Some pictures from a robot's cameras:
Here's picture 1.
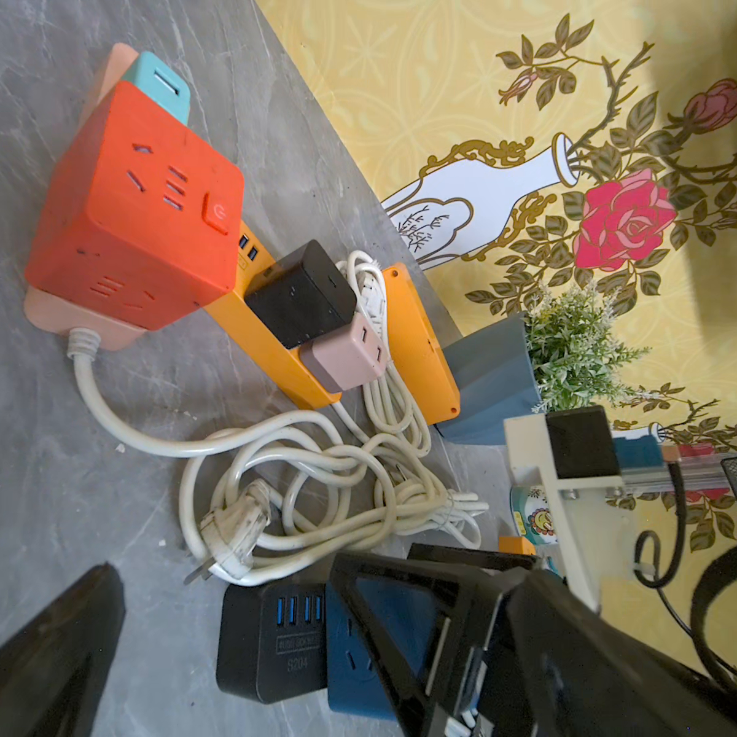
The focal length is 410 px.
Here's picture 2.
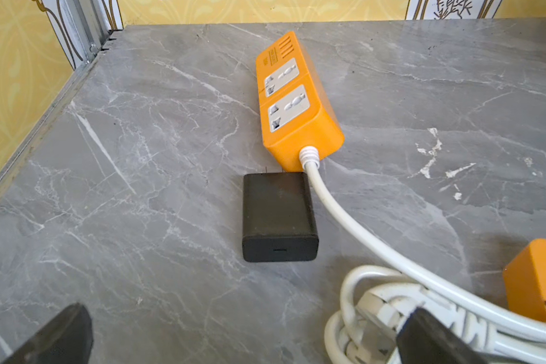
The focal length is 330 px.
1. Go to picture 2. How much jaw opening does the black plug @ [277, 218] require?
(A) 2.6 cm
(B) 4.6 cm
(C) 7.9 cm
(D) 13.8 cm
B
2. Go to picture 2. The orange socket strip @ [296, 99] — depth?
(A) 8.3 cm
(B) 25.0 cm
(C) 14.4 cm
B
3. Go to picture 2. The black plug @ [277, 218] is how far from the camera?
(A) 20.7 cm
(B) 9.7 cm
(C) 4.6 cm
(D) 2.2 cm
A
